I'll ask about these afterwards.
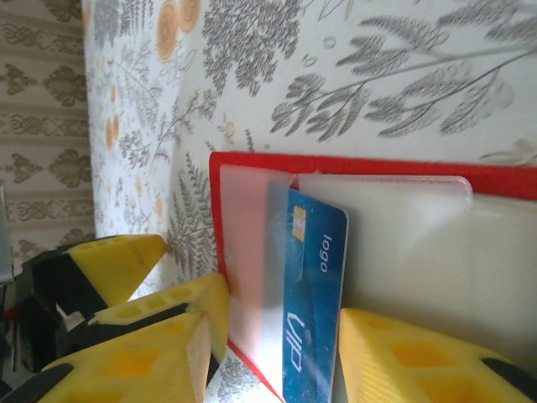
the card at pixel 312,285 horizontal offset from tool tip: Right 1.3 cm
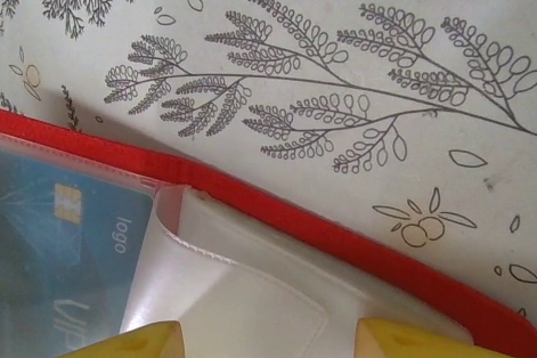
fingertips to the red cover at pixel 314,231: Right 1.0 cm, then up 1.7 cm, then forward 1.6 cm
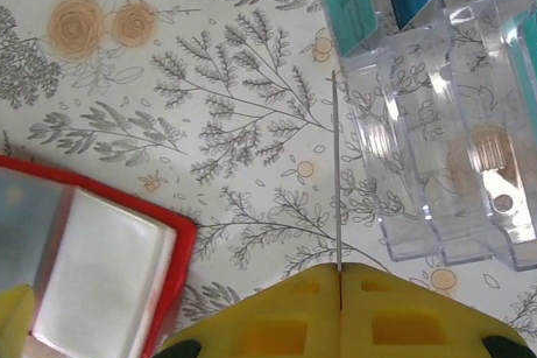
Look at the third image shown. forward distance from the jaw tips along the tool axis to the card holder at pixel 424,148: 14.2 cm
